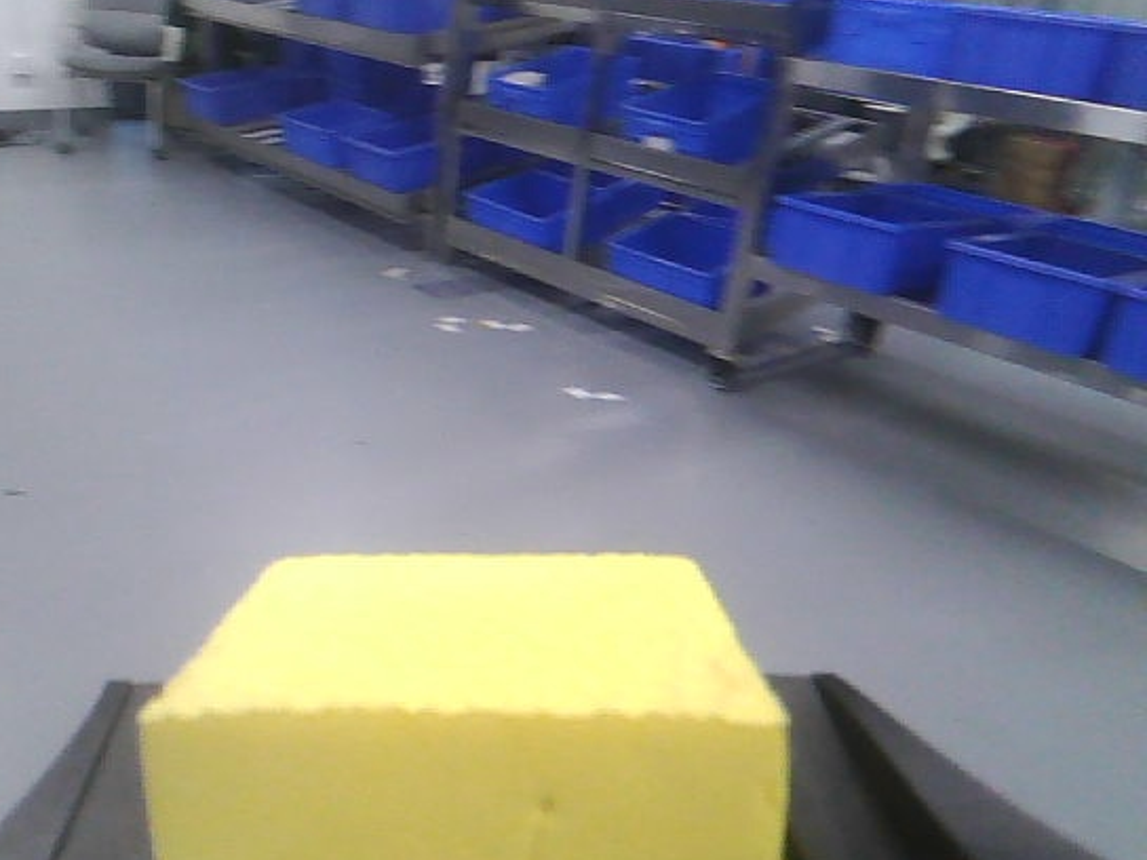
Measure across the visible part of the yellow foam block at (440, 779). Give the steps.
Actual span ≈ 5.1 cm
Edge pixels: (144, 779), (787, 779)
Span in pixels = 787 - 144 = 643 px
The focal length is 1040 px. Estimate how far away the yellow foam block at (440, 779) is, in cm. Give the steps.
Depth = focal length * actual span / span in pixels = 1040 * 5.1 / 643 = 8.2 cm
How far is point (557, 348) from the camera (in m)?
3.036
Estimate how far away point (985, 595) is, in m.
1.950
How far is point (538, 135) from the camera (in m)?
3.522
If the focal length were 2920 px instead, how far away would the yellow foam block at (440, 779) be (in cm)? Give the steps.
Depth = focal length * actual span / span in pixels = 2920 * 5.1 / 643 = 23.2 cm
